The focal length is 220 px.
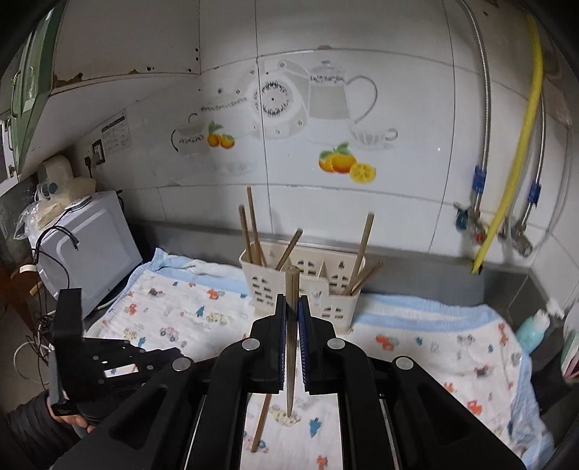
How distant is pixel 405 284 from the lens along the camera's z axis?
414 mm

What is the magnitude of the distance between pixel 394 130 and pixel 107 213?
0.677m

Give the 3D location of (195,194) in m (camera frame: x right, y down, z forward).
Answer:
(-0.219, -0.122, 0.483)

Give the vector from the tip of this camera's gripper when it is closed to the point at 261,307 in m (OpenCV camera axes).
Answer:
(-0.054, 0.082, 0.285)

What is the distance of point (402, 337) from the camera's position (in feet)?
1.169

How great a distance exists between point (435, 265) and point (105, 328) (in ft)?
2.459

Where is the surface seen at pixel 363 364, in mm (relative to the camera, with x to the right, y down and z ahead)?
(26, 42, 67)

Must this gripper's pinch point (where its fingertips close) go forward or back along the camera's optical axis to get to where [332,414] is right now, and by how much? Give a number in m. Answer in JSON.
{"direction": "forward", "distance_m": 0.127}

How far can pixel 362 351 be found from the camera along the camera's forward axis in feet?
0.243

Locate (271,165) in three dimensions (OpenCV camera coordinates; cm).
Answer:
(-3.2, -14.9, 39.4)

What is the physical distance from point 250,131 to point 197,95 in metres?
0.148

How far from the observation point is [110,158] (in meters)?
0.505

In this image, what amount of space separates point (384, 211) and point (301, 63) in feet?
0.978

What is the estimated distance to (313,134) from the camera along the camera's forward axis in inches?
13.33

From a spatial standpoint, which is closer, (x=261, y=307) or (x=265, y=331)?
(x=265, y=331)

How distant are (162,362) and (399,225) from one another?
1.403 ft

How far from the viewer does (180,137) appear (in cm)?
40.9

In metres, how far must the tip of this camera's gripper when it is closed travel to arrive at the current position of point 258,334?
0.044

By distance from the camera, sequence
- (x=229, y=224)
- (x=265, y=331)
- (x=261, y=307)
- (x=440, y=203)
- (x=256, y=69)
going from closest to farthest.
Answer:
(x=265, y=331) < (x=256, y=69) < (x=440, y=203) < (x=261, y=307) < (x=229, y=224)

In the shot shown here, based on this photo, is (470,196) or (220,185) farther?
(220,185)

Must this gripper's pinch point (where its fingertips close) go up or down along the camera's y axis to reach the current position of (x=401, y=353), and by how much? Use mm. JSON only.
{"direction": "down", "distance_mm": 155}

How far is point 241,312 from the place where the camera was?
1.441ft

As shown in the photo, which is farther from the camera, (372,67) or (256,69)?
(256,69)

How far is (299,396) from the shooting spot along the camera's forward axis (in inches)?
11.33

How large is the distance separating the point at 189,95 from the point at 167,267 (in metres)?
0.456

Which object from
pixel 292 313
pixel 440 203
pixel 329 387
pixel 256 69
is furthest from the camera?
pixel 440 203

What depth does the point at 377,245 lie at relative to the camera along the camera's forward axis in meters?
0.416
